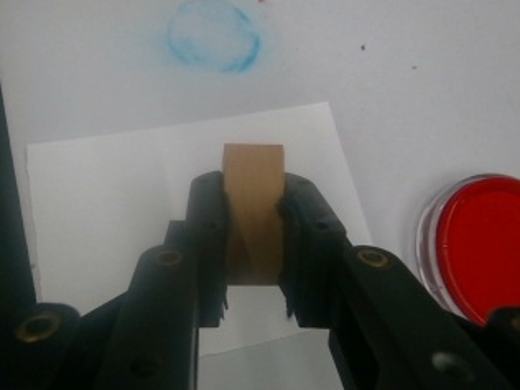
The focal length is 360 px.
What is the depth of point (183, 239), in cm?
8.3
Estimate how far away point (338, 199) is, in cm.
17.1
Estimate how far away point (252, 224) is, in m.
0.10
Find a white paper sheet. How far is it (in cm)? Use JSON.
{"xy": [111, 180], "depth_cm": 16.0}
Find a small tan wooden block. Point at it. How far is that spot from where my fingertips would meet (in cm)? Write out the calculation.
Where the fingertips would meet: at (247, 219), depth ≈ 11.2 cm
Small tan wooden block: at (252, 162), depth ≈ 10.0 cm
Forward = object depth − fingertip depth = 10.0 − 11.2 = -1.2 cm
Right of the fingertips ≈ 0.0 cm
Down from the fingertips ≈ -1.7 cm
Straight-line distance = √(forward² + right² + down²) = √((-1.2)² + 0.0² + (-1.7)²) = 2.1 cm
